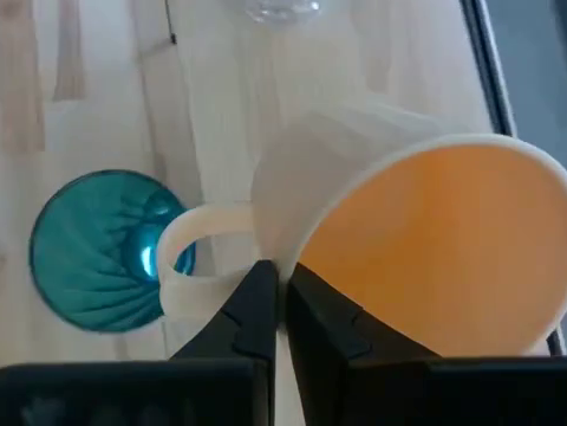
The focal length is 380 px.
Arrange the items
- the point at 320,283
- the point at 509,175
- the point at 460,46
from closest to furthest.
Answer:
1. the point at 320,283
2. the point at 509,175
3. the point at 460,46

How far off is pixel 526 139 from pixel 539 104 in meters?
0.145

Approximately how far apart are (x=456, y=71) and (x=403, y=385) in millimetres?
275

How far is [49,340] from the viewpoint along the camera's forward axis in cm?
32.1

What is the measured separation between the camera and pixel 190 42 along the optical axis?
0.783 ft

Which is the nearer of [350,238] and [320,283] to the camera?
[320,283]

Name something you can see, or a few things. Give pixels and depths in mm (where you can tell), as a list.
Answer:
- handle (184, 241)
- mug (430, 238): 156 mm

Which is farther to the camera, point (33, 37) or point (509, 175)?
point (33, 37)

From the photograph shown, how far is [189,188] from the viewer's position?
361 millimetres

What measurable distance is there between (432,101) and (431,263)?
151mm

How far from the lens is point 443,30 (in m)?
0.276

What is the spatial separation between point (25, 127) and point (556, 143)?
5.447ft

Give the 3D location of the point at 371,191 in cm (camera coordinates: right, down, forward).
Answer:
(3.4, -0.9, 15.4)

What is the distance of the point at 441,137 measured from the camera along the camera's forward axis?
0.326 ft

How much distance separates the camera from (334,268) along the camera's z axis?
15.8 cm

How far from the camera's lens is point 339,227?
0.511ft

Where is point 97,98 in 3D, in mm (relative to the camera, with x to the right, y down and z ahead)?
(-180, -111, 358)

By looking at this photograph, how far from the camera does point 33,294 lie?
0.324 metres
